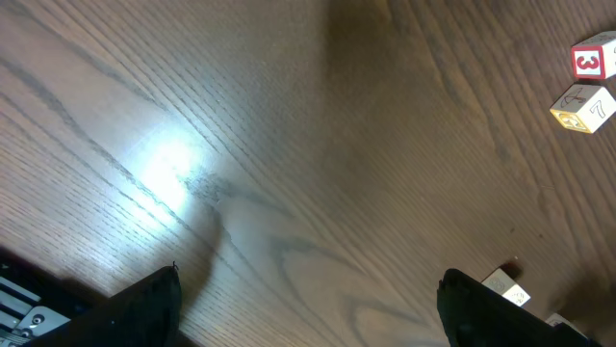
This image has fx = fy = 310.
Question: How far should the end effector advance along its axis to be level with the cream cube @ x=593, y=53, in meters? No need to be exact. Reply in plain English.
Answer: It's 0.21 metres.

Question: Does the end effector have to travel left to line up with the cream cube @ x=593, y=53? Yes or no?
Answer: no

Question: Looking at this wrist-camera photo, should the end effector go up or down to be pointed right at the cream cube @ x=593, y=53? Reply in plain English.
Answer: Shift up.

